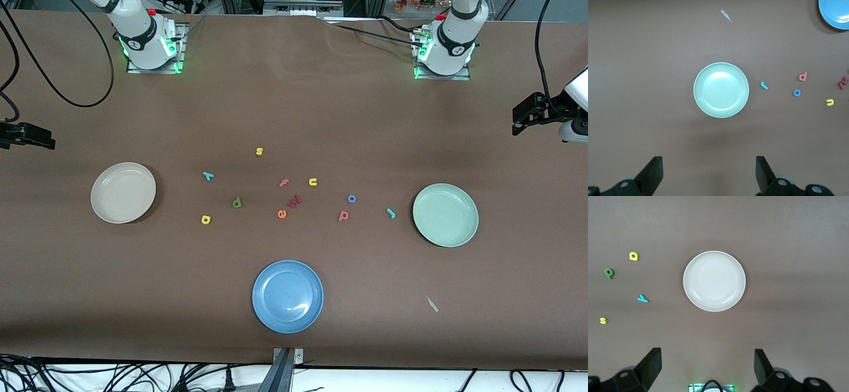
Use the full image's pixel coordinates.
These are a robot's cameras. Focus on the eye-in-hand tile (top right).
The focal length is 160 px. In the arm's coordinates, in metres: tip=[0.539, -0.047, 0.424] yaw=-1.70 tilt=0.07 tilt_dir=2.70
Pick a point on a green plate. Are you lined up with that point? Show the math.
Green plate: pixel (721, 90)
Going straight down, the gripper lands at: (719, 98)
Offset right in the picture ≈ 0.009 m
Offset up in the picture ≈ 0.031 m
Picture right, in the arm's axes = (cos(yaw), sin(yaw)) = (cos(-1.70), sin(-1.70)) = (-0.129, -0.992)
Picture up, in the arm's axes = (-sin(yaw), cos(yaw)) = (0.992, -0.129)
Move = offset right * picture right + offset up * picture up = 0.009 * (-0.129, -0.992) + 0.031 * (0.992, -0.129) = (0.030, -0.013) m
Goal = tip + move = (0.539, -0.047) + (0.030, -0.013) = (0.569, -0.060) m
Length of the move = sqrt(0.030^2 + (-0.013)^2) = 0.033 m
Lined up (within 0.02 m)? 0.033 >= 0.02, so no
